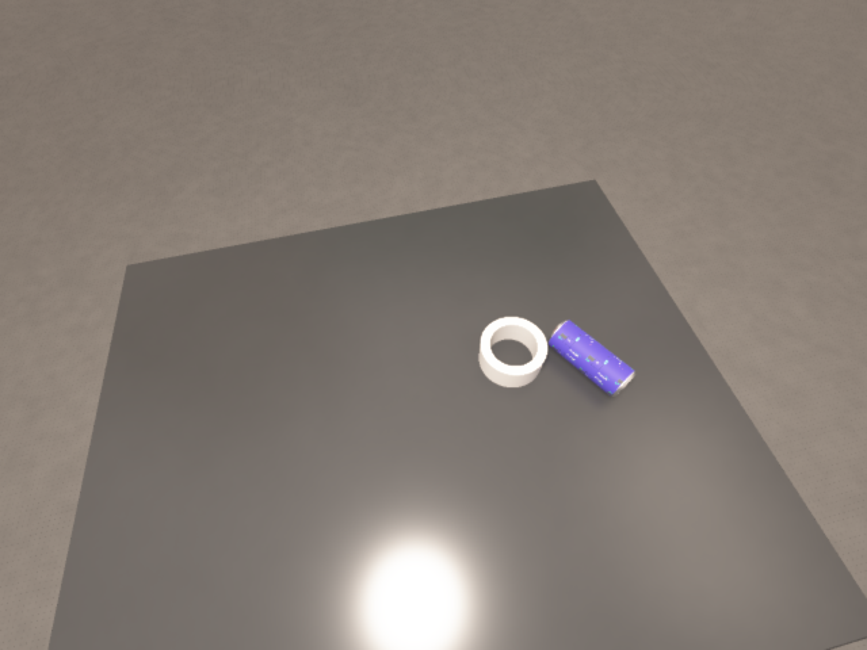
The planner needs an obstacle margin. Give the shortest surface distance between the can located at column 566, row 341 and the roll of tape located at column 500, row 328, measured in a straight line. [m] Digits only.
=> 0.011
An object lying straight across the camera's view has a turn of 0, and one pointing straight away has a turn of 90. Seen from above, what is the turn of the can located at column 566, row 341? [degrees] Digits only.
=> 48
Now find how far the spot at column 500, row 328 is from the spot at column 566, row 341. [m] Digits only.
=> 0.106
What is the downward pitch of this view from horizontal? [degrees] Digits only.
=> 58
